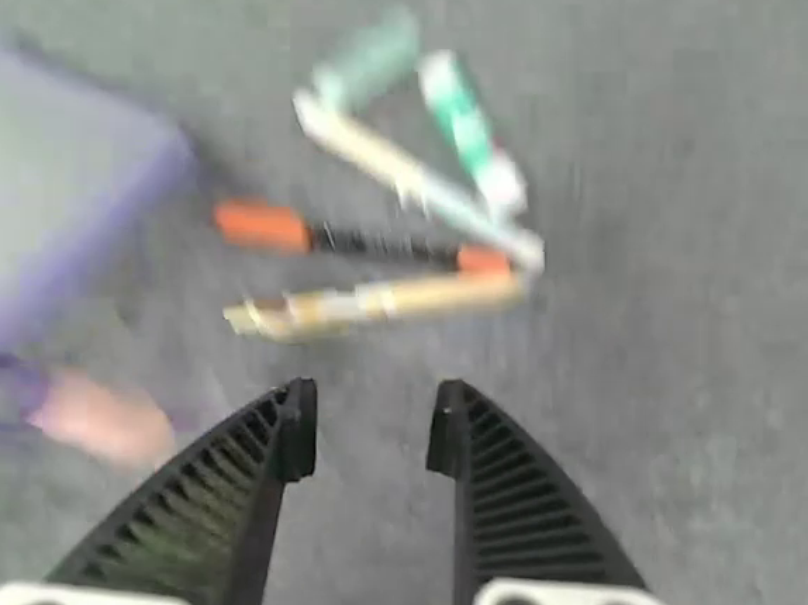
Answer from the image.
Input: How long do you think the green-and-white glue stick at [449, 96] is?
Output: about 4.0 in
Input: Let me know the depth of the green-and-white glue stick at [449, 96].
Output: about 13.3 in
